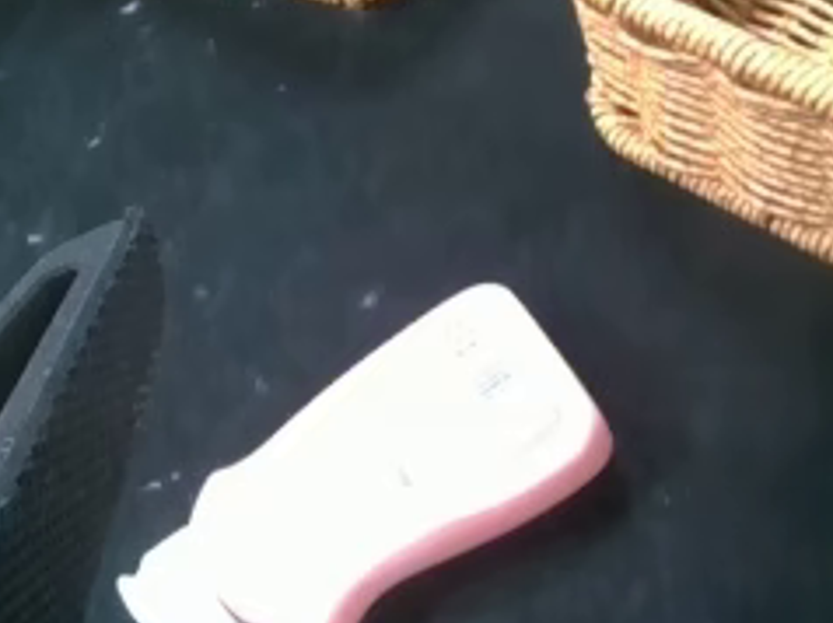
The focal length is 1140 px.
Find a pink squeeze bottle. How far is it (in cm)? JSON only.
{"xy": [411, 463], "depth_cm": 25.4}
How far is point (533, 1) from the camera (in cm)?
34.5
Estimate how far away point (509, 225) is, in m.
0.31
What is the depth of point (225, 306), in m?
0.32
